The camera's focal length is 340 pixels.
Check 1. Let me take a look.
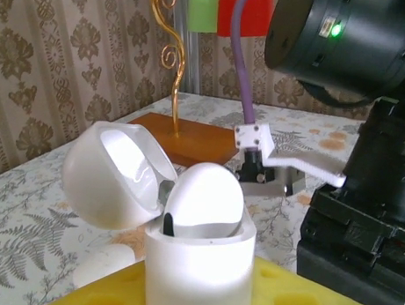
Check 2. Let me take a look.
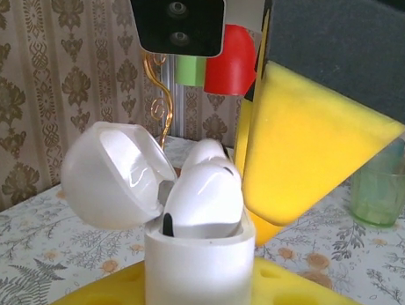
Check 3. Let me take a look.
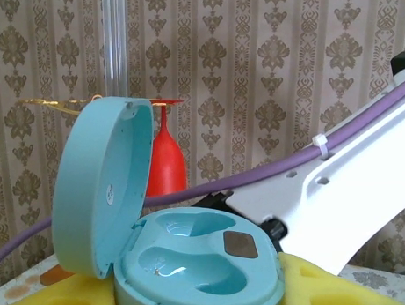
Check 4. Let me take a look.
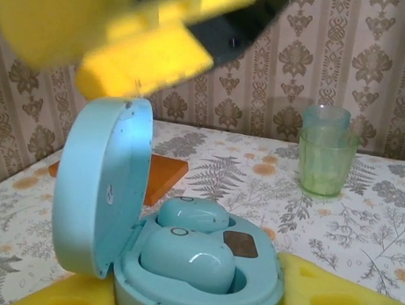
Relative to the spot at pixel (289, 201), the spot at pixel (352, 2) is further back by 96 millimetres.
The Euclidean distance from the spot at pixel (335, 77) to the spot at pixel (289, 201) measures 300 millimetres.
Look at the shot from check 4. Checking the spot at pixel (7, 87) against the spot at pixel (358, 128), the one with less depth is the spot at pixel (7, 87).
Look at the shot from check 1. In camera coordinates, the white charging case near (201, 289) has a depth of 57 millimetres.
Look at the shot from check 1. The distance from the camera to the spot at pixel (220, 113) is 705 millimetres.
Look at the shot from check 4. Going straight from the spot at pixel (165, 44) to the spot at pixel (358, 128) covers 640 millimetres.
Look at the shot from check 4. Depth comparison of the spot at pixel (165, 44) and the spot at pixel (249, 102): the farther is the spot at pixel (249, 102).
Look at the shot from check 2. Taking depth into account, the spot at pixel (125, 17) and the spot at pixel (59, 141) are 293 millimetres apart.
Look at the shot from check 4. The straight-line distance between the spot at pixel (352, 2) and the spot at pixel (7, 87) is 626 millimetres.
